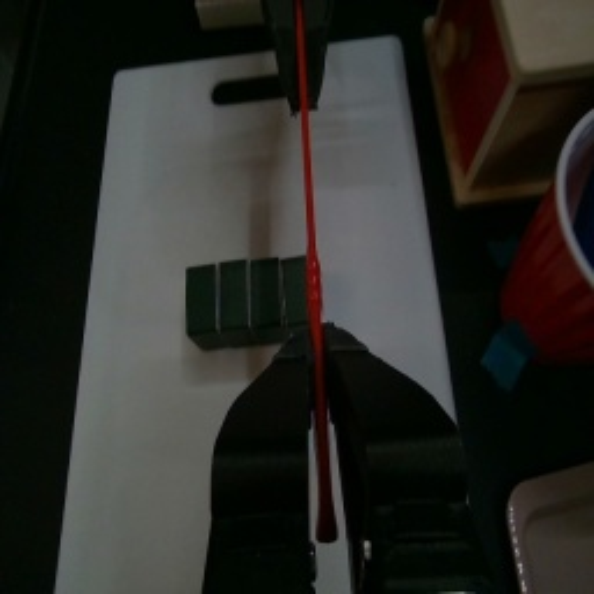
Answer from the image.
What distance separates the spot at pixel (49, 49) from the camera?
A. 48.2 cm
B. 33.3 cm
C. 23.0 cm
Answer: B
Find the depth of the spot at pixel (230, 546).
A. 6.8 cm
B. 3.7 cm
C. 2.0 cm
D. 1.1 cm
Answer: A
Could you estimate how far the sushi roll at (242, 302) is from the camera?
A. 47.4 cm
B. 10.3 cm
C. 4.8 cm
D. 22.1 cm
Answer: D
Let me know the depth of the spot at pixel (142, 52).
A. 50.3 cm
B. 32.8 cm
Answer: B
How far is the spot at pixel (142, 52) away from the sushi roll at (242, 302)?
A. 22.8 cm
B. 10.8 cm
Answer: A
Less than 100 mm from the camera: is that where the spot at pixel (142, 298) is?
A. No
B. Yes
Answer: A
